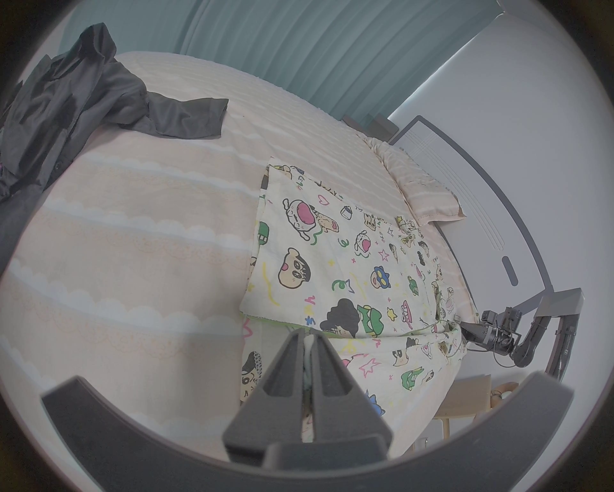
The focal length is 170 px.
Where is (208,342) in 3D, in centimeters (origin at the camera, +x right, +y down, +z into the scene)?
(-7.2, 7.1, 10.0)

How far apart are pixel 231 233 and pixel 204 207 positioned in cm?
4.1

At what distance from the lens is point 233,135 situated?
24.0 cm

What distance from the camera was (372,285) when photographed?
23.6 cm

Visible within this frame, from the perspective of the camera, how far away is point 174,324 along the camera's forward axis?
0.093m

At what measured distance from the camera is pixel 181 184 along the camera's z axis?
14.9 cm

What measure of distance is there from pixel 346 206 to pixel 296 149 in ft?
0.567

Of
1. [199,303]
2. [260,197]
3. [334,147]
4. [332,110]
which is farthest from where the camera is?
[332,110]

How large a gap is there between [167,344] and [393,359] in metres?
0.227

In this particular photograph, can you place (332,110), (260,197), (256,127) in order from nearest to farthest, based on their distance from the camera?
(260,197) → (256,127) → (332,110)

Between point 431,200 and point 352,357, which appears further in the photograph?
point 431,200

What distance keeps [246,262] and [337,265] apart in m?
0.102

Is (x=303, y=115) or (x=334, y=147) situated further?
(x=303, y=115)

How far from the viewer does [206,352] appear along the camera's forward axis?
0.095 metres

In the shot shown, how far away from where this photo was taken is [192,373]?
0.082 m

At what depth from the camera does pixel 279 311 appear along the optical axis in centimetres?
13.6

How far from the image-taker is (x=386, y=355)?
15.6 centimetres

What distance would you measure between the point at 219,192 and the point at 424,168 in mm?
1277

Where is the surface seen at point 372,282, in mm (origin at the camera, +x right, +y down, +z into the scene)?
(99, 56, 237)

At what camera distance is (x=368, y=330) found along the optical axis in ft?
0.597

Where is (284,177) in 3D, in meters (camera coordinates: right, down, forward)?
(-0.030, -0.093, 0.216)

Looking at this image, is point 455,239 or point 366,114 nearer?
point 455,239

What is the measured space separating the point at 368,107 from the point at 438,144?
2.529 feet
